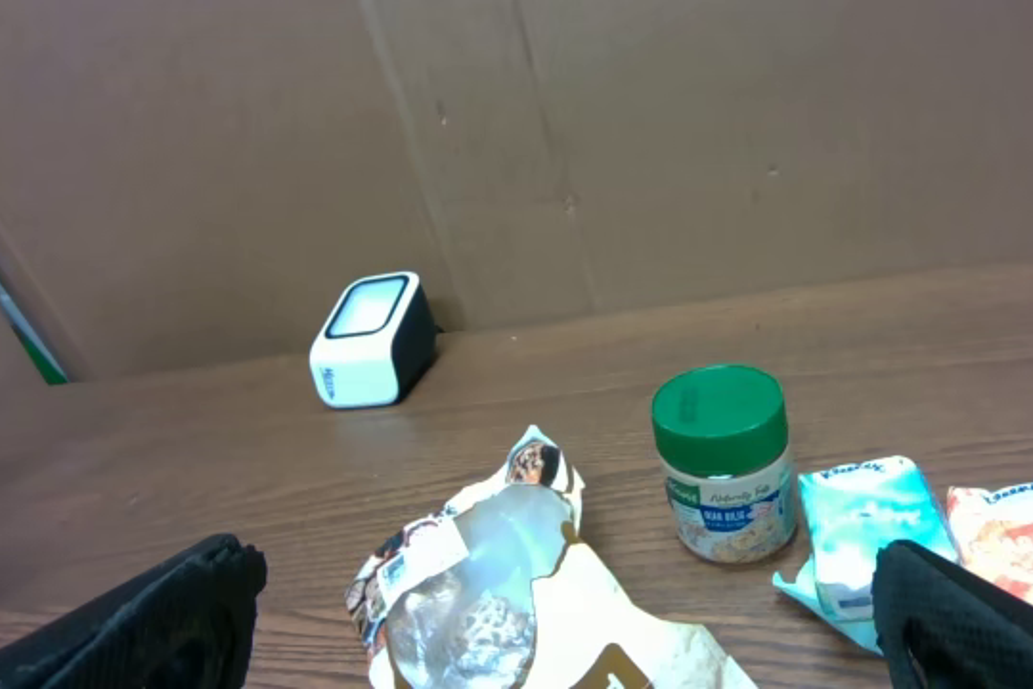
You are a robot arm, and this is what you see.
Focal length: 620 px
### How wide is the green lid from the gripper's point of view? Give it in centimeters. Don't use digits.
six centimetres

